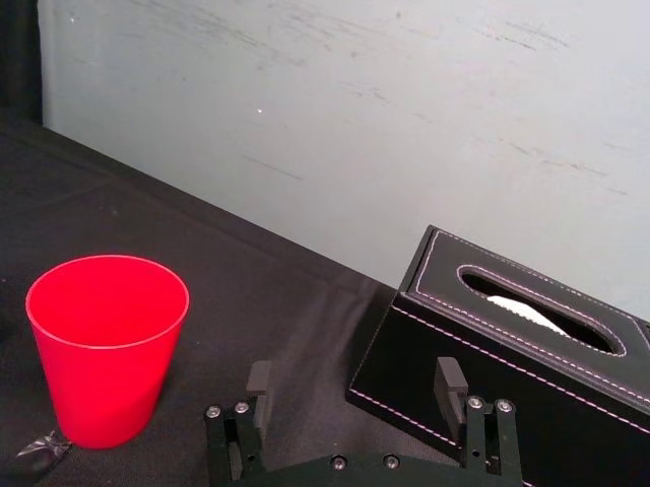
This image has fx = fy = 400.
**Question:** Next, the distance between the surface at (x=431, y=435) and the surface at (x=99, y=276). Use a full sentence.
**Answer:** The distance separating the surface at (x=431, y=435) and the surface at (x=99, y=276) is roughly 22.1 cm.

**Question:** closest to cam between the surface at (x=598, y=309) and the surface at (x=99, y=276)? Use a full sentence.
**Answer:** Measured from the camera, the closer of the surface at (x=598, y=309) and the surface at (x=99, y=276) is the surface at (x=99, y=276).

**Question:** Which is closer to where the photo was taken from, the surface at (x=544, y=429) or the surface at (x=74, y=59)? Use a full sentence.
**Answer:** Depth-wise, of the surface at (x=544, y=429) and the surface at (x=74, y=59), the nearer is the surface at (x=544, y=429).

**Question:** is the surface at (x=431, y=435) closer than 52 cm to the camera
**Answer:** yes

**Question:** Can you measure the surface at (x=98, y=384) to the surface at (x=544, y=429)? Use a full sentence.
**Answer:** The estimated distance from the surface at (x=544, y=429) to the surface at (x=98, y=384) is 23.4 cm.

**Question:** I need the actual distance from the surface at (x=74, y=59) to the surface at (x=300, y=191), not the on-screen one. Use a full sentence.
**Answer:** Measured in 3D, the distance from the surface at (x=74, y=59) to the surface at (x=300, y=191) is 51.6 cm.

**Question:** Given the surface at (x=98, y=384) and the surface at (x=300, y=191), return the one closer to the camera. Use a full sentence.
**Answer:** Of the two, the surface at (x=98, y=384) and the surface at (x=300, y=191), the one nearest the camera is the surface at (x=98, y=384).

